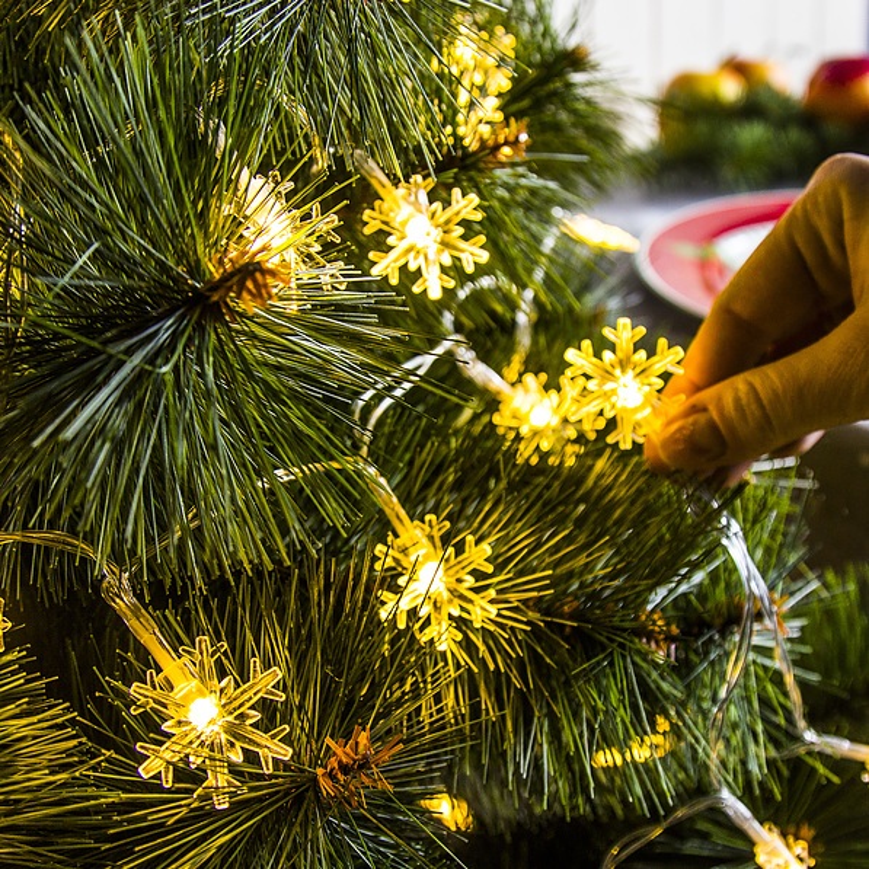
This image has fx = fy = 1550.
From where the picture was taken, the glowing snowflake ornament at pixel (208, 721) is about 0.405 m away.
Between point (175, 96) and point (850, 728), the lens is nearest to point (175, 96).
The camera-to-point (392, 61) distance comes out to 0.413 m.
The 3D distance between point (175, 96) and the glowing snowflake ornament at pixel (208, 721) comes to 0.160 m.
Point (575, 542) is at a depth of 0.448 m.
